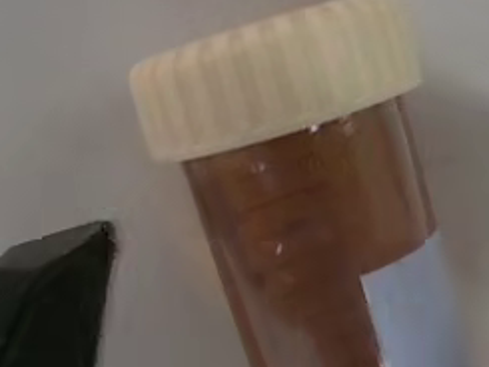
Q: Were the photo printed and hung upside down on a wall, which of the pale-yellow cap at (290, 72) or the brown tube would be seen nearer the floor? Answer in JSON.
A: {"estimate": "the pale-yellow cap"}
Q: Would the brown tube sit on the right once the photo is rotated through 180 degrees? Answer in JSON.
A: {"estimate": "no"}
